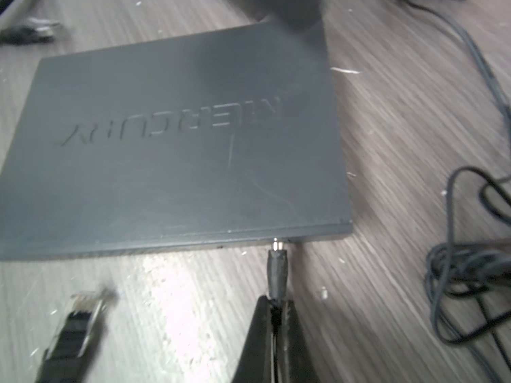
Along the approach direction, how far is the switch located at column 170, row 144 past the fingertips? Round it. Use a full sentence. The approach-axis offset between the TCP and the switch located at column 170, row 144 is 0.05 meters.
Along the approach direction, how far is the port located at column 291, row 239 past the fingertips? Round it. Use a full sentence. The approach-axis offset between the TCP and the port located at column 291, row 239 is 0.01 meters.
Tell me the sideways distance I'd have to cover to line up with the switch located at column 170, row 144. Round it. Use a full sentence. The lateral offset of the switch located at column 170, row 144 from the gripper fingertips is 0.06 meters left.
What vertical offset, in the gripper frame, lies between the port located at column 291, row 239 and the gripper's approach axis? Round it. Use a full sentence. In the wrist camera image, the vertical offset of the port located at column 291, row 239 from the gripper's pointing line is 0.03 meters up.
vertical gripper-frame offset to the switch located at column 170, row 144? Round it. Use a full sentence. In the eye-in-hand camera, the up/down gap between the gripper's aim and the switch located at column 170, row 144 is 0.05 meters up.
